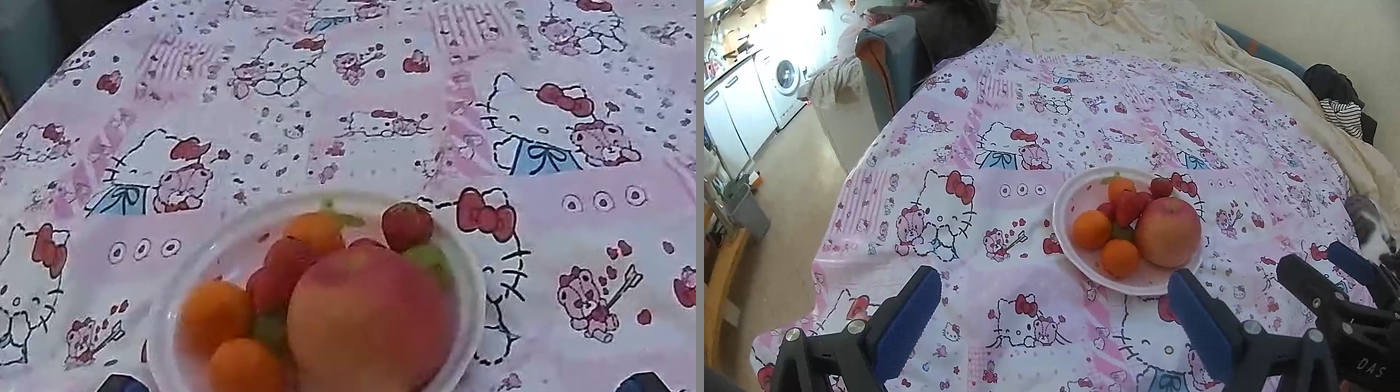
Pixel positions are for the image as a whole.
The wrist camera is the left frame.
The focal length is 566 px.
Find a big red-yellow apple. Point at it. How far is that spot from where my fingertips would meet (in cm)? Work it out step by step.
Where the fingertips would meet: pixel (385, 374), depth ≈ 12.9 cm
Big red-yellow apple: pixel (368, 334), depth ≈ 25.5 cm
Ahead = object depth − fingertip depth = 25.5 − 12.9 = 12.6 cm
Right of the fingertips ≈ -0.7 cm
Down from the fingertips ≈ 1.7 cm
Total distance = √(ahead² + right² + down²) = √(12.6² + (-0.7)² + 1.7²) = 12.7 cm
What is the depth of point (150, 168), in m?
0.46
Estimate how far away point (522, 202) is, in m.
0.36
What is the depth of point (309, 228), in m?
0.35
